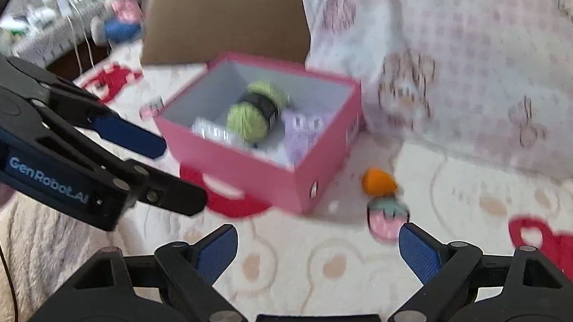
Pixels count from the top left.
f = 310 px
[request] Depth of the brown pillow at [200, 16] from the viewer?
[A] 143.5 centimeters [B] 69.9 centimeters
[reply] B
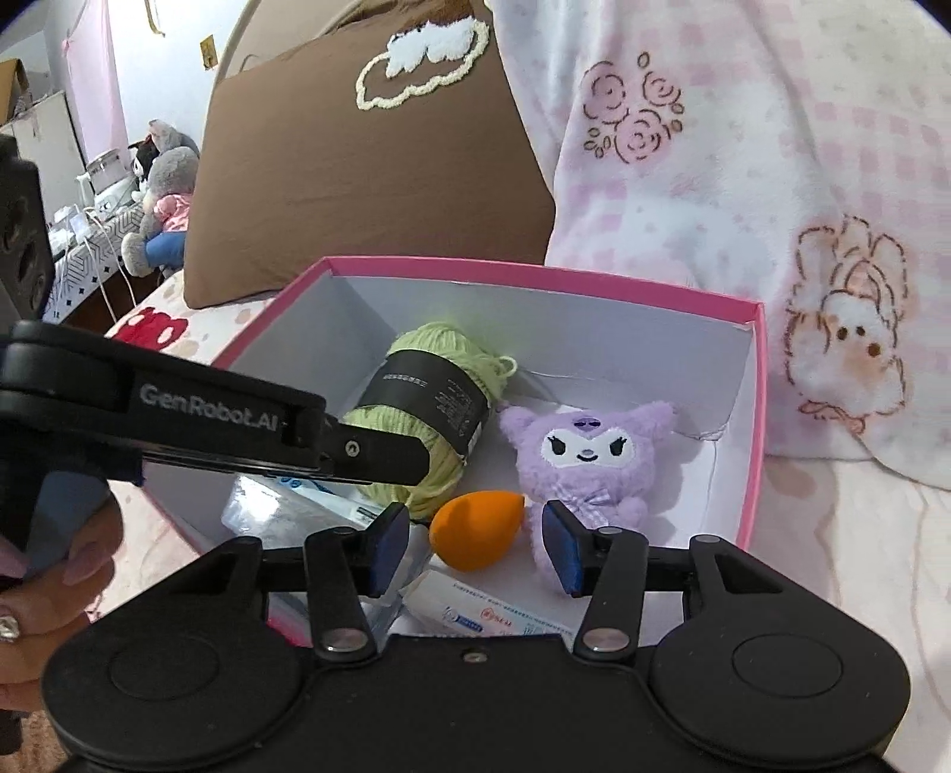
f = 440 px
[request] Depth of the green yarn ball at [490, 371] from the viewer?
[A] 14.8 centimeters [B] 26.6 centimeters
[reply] B
